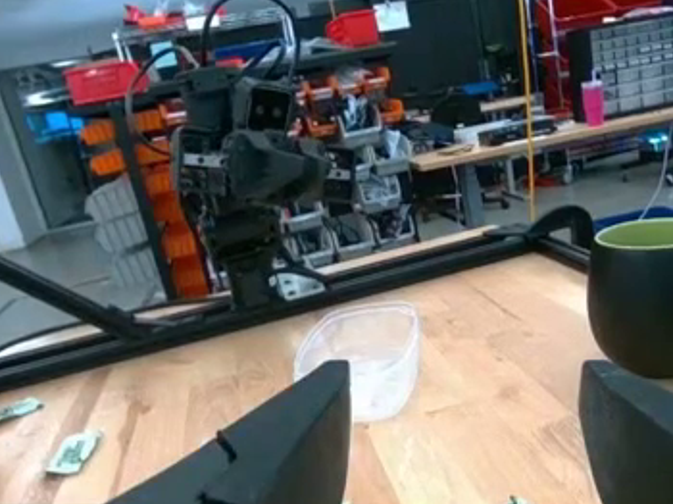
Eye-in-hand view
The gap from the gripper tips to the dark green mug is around 0.36 metres.
